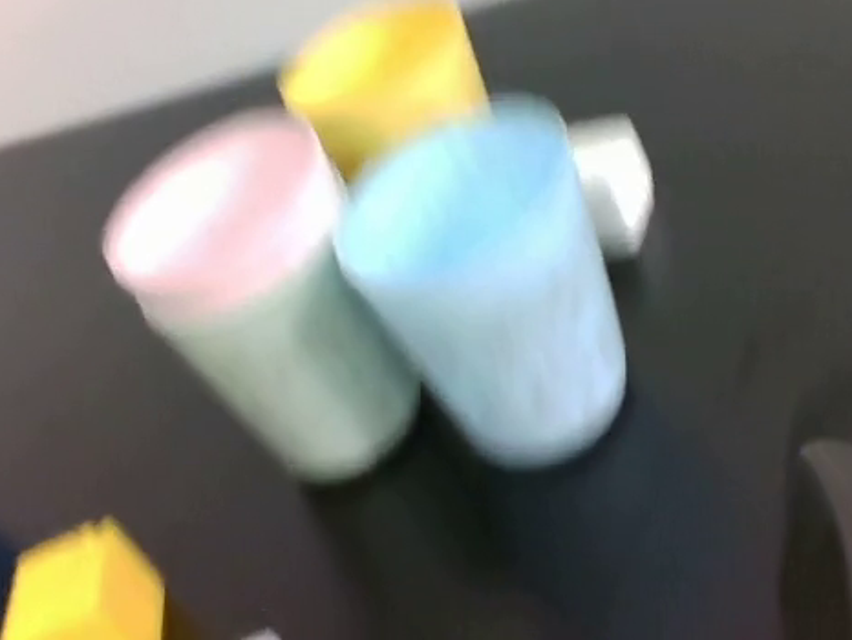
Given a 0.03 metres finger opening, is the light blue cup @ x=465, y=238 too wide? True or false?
True

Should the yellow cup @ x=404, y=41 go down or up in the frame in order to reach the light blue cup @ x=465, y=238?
down

